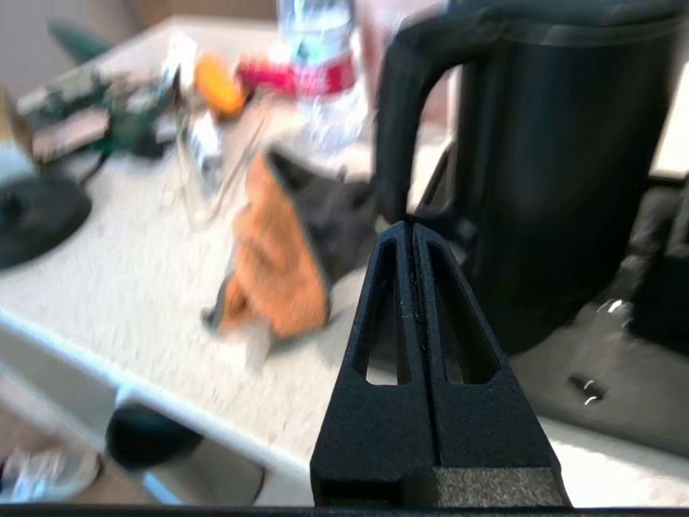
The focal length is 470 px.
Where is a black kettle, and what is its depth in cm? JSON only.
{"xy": [571, 62], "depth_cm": 21.4}
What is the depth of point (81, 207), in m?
0.463
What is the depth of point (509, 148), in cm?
25.6
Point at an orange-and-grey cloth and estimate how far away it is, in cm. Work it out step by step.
Pixel: (303, 227)
Edges: (235, 236), (348, 272)
Span in pixels = √((348 − 235)² + (272 − 236)²) = 119 px
Actual span ≈ 9.1 cm
Distance = focal length × actual span ÷ span in pixels = 470 × 9.1 ÷ 119 = 35.9 cm
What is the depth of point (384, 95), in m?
0.243
